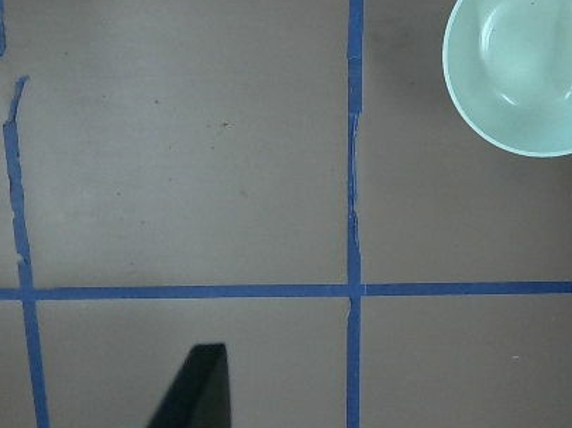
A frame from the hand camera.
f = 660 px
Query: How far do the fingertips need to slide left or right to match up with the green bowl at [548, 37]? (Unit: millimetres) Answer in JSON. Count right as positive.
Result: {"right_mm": 110}
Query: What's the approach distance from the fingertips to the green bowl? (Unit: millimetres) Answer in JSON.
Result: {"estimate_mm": 313}
